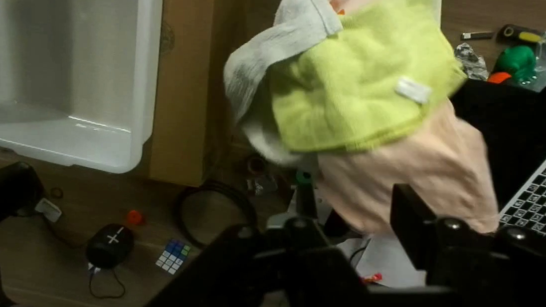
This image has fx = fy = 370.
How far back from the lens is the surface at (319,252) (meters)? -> around 0.102 meters
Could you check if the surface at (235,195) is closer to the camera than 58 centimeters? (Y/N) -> N
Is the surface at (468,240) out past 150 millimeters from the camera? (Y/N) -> N
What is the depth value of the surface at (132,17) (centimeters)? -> around 52.5 centimeters
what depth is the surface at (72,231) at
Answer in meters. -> around 1.029 meters
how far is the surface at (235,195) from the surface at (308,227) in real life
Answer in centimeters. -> around 79.2 centimeters
